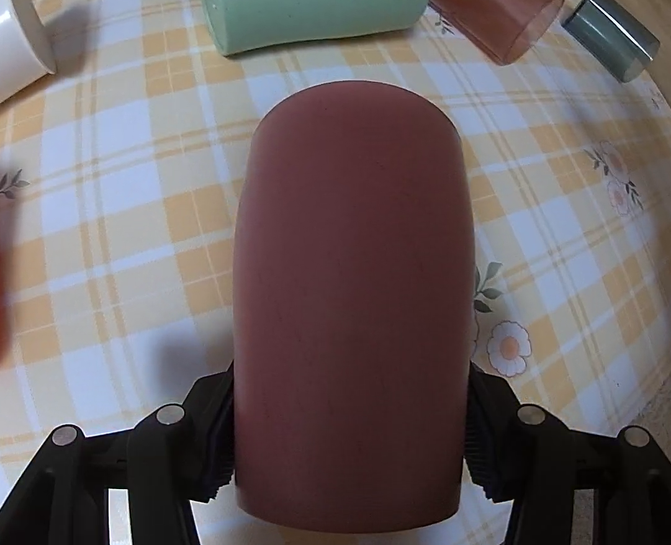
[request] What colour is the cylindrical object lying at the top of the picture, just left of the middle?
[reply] Pale green
[request] What is the distance between the maroon cup @ [353, 302] and the checked tabletop @ [123, 178], measured point to point, in centimeters?
[reply] Roughly 11.8 centimetres
[request] Along the viewing direction, how far away is the maroon cup @ [353, 302], in centimeters?
[reply] Roughly 7.7 centimetres
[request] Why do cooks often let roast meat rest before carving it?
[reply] Resting helps the meat keep more of its juices when it is cut.
[request] I'd like the distance from the camera to the checked tabletop @ [123, 178]. Answer in centimeters.
[reply] Roughly 13.8 centimetres
[request] What's the depth of the spot at [181, 174] in this frame, in centimeters?
[reply] Roughly 14.4 centimetres
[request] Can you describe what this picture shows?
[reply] A black gripper holds a dull reddish cup-shaped object above a checked, flowered cloth, with several other cup-like objects lying around it.
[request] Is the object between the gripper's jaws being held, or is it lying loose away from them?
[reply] It is being held between the two jaws.
